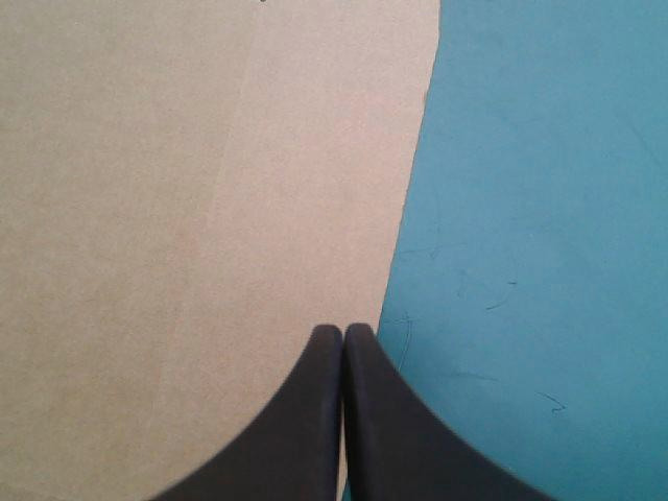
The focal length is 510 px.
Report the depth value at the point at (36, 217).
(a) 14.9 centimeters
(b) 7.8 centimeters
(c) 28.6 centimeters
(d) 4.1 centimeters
(c)
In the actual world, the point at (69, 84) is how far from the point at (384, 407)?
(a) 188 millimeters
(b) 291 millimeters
(b)
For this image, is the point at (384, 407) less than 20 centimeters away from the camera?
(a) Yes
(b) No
(a)
